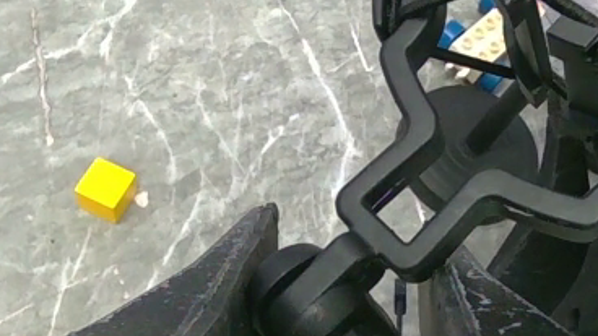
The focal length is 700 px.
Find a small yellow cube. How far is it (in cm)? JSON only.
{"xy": [108, 180], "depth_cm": 41.2}
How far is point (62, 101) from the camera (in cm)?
45.4
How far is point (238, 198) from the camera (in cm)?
45.9
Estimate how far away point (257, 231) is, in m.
0.13
